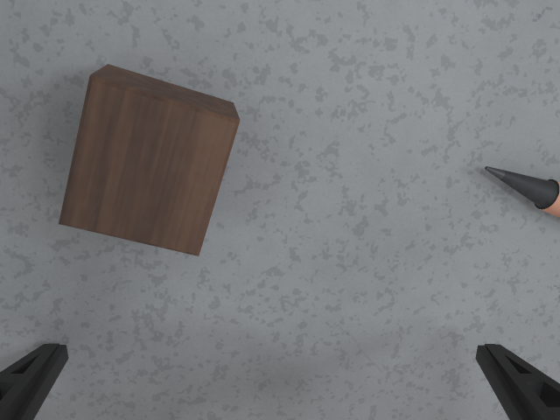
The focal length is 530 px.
Centering the claw on point 237,257 means moving it 0.4 inches left and 0.9 inches up.
In the gripper's frame, the block at 148,160's up/down displacement from the approach line is 2.3 inches up.
Counting only the direction the gripper points, point 237,257 is ahead of the jaw tips by 0.4 inches.
Only counting the approach direction, point 430,212 is forward of the fingertip plane by 0.7 inches.
Using the gripper's own axes, the move from the fingertips to point 386,122 is 1.1 inches right, 2.3 inches up and 0.6 inches forward.
To aim the arm at point 430,212, jog it 1.7 inches right and 1.3 inches up.
Along the camera's viewing axis, the block at 148,160 is 4.1 inches out.
